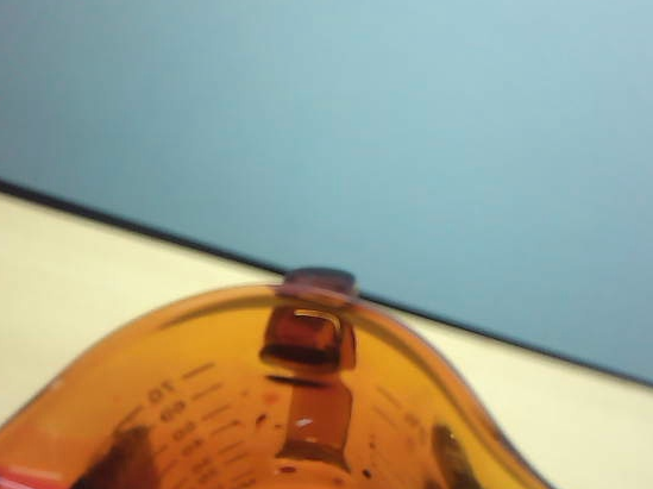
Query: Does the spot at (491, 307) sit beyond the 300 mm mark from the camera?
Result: Yes.
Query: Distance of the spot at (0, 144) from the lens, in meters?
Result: ~0.528 m.
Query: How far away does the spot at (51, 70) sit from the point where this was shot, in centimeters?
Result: ~47.9 cm.
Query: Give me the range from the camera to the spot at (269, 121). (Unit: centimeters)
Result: ~46.4 cm.
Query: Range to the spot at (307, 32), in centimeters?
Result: ~42.2 cm.
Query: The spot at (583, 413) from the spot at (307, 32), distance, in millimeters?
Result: ~394 mm.
